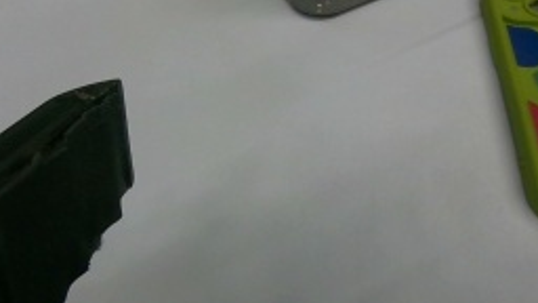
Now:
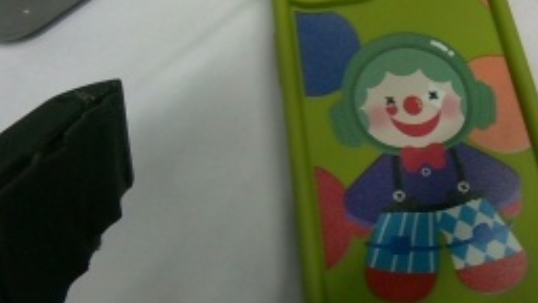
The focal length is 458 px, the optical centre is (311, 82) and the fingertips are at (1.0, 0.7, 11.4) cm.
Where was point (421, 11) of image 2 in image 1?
out of view
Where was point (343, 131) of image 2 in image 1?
out of view
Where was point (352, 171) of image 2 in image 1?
out of view
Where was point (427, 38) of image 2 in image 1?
out of view
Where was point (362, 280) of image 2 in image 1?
out of view
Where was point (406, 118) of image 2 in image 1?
out of view
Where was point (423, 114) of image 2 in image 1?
out of view
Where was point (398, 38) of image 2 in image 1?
out of view
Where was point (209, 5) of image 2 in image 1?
[441, 19]
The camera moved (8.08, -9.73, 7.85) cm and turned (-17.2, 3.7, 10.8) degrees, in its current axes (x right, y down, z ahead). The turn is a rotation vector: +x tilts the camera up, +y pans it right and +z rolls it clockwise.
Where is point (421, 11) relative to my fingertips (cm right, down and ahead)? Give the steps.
Same point in image 1: out of view, so can't triangulate
Depth ≈ 14.8 cm
Right of the camera = (x − centre x) × depth / focal length = (421 − 311) × 14.8 / 458 = 3.6 cm
Down from the camera = (y − centre y) × depth / focal length = (11 − 82) × 14.8 / 458 = -2.3 cm
Offset = (right, down, depth) − fingertips = (3.6, -2.3, 14.8) − (1.0, 0.7, 11.4) = (2.6, -3.0, 3.4) cm
Between the fingers? no
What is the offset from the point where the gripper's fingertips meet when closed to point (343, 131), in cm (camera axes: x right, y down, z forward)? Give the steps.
Same point in image 1: out of view, so can't triangulate
Depth ≈ 13.5 cm
Right of the camera = (x − centre x) × depth / focal length = (343 − 311) × 13.5 / 458 = 0.9 cm
Down from the camera = (y − centre y) × depth / focal length = (131 − 82) × 13.5 / 458 = 1.4 cm
Offset = (right, down, depth) − fingertips = (0.9, 1.4, 13.5) − (1.0, 0.7, 11.4) = (-0.1, 0.7, 2.1) cm
Between the fingers? no
